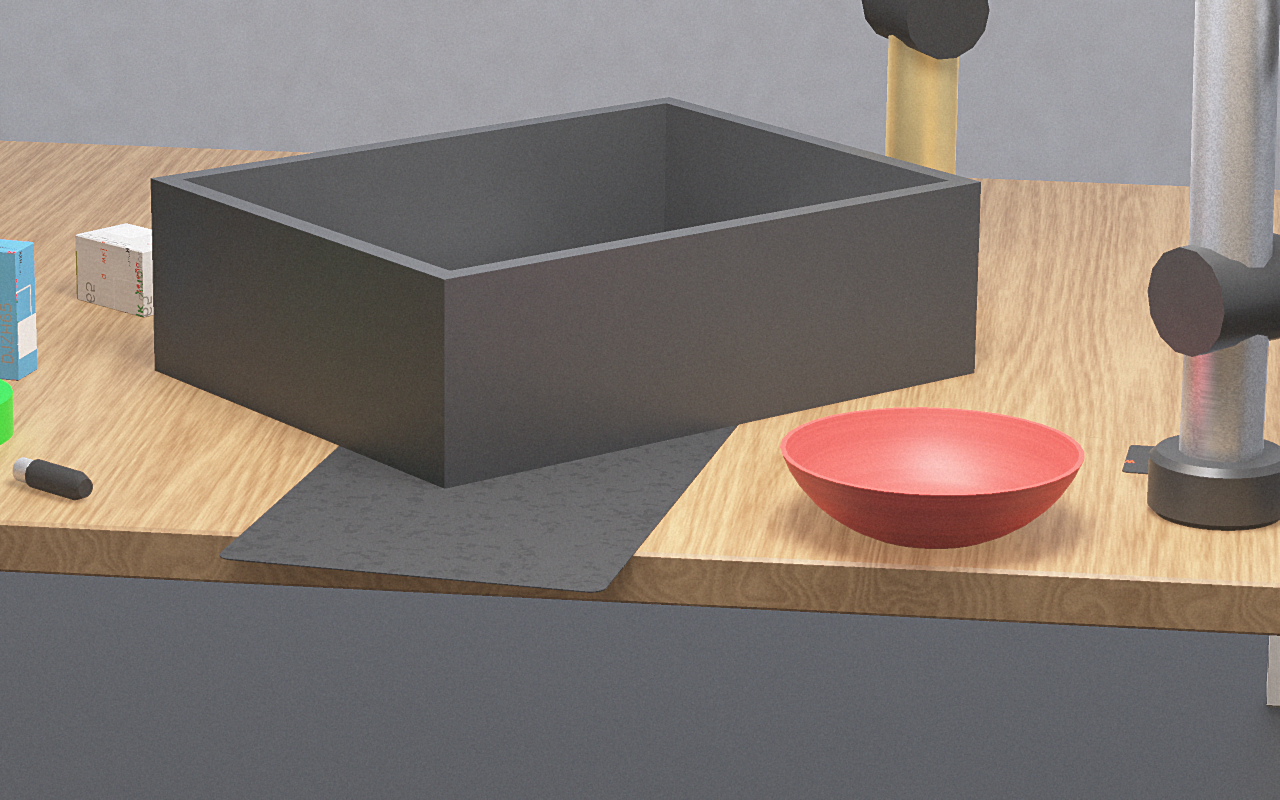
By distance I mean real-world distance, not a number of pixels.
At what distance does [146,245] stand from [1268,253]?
2.550 feet

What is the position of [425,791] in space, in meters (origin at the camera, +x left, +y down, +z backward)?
(0.190, 0.348, -3.777)

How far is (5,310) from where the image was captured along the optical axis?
255.3cm

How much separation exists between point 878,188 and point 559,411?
0.324 m

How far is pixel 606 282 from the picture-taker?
2401 mm

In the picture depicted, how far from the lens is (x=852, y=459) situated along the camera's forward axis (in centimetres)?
235.0

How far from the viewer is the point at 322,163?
2.613 m

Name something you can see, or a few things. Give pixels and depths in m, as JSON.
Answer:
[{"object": "plug", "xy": [53, 478], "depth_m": 2.335}]

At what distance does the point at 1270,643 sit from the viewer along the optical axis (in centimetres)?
398.6

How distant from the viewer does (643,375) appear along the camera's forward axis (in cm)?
243.4

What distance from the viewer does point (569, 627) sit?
13.799 ft

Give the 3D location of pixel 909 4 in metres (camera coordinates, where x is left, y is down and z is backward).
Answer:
(-0.171, -0.251, -2.698)

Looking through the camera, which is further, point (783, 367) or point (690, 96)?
point (690, 96)

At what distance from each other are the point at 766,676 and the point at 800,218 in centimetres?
163.5

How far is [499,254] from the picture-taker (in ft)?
8.912

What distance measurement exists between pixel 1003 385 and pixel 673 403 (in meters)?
0.237

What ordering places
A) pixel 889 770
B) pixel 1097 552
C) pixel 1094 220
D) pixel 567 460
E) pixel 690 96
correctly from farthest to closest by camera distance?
1. pixel 690 96
2. pixel 889 770
3. pixel 1094 220
4. pixel 567 460
5. pixel 1097 552

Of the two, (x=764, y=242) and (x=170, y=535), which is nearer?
(x=170, y=535)
